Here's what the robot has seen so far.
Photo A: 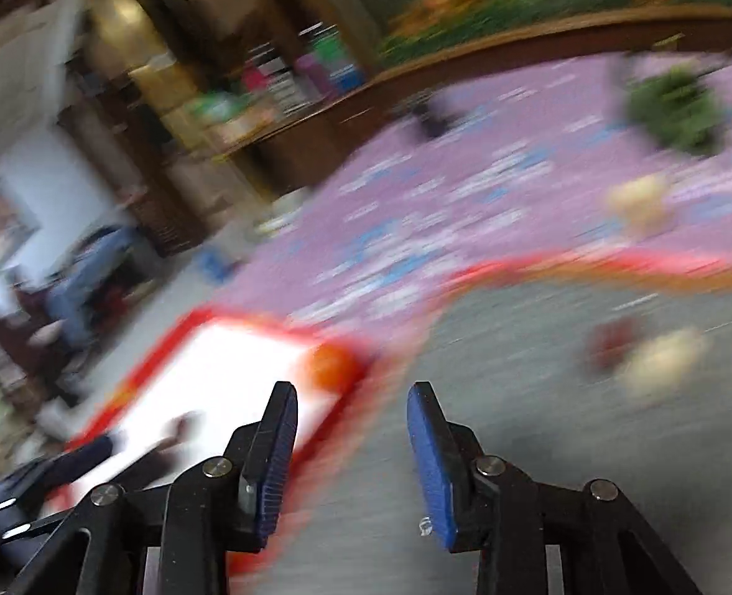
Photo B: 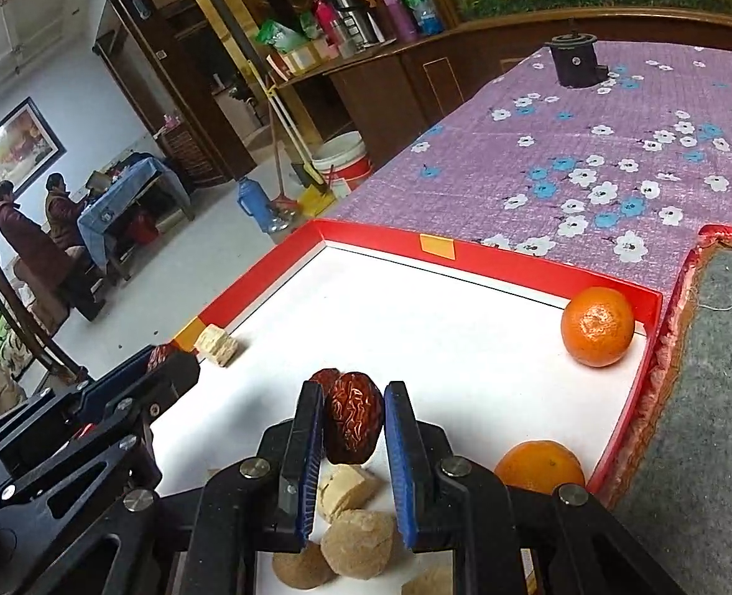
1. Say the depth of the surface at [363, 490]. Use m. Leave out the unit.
0.139
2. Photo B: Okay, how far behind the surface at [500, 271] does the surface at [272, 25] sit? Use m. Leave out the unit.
1.324
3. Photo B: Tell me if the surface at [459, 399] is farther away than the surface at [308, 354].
nope
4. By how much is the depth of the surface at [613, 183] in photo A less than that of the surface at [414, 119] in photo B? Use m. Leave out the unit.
1.195
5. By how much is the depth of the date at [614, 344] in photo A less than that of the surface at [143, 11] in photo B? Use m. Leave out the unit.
2.211
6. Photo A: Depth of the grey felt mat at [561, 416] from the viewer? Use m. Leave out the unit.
0.158
